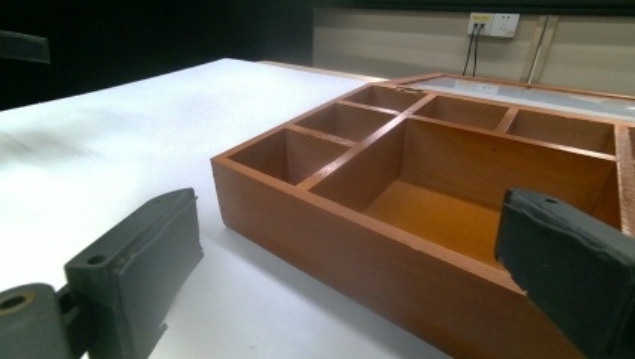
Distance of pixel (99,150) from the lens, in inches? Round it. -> About 13 in.
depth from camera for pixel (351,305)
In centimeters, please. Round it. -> Estimated at 16 cm.
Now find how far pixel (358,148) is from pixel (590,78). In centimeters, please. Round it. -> It comes to 140 cm.
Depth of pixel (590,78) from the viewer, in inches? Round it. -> The camera is 46 in from pixel (590,78).
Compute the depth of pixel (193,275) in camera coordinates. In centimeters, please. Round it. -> About 18 cm.
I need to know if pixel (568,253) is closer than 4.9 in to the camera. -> Yes
